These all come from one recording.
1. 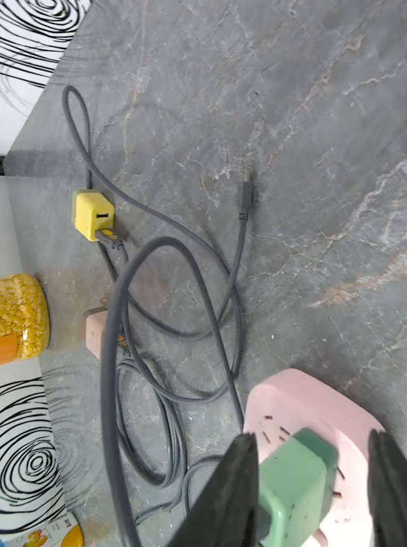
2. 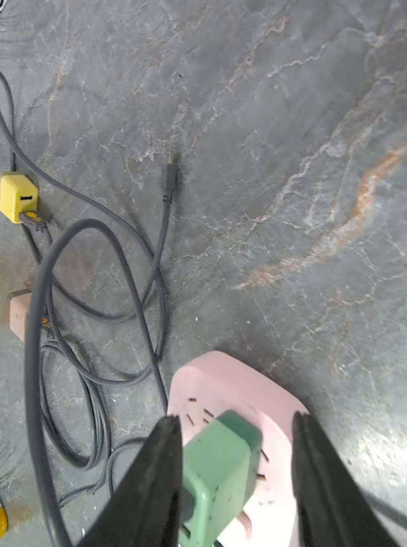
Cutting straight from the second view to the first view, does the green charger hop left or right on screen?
right
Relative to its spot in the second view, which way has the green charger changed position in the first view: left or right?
right
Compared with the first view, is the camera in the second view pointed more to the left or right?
right
